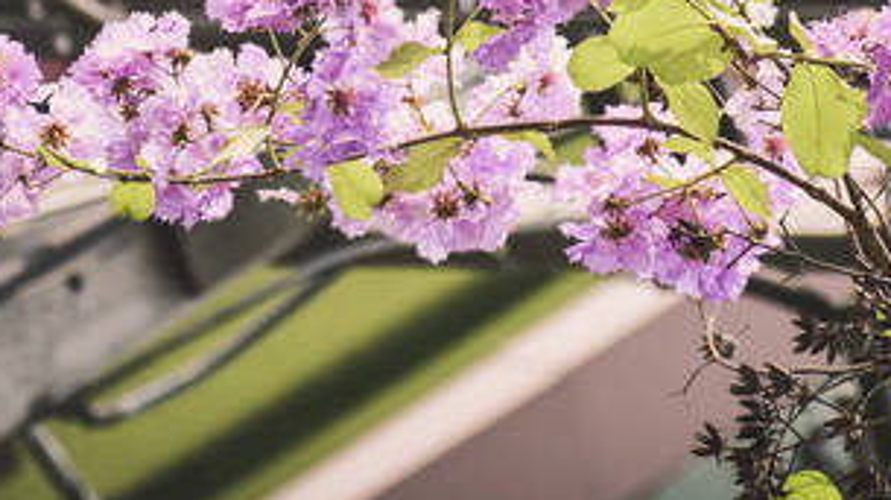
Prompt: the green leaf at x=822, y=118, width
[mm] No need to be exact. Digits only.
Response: 41

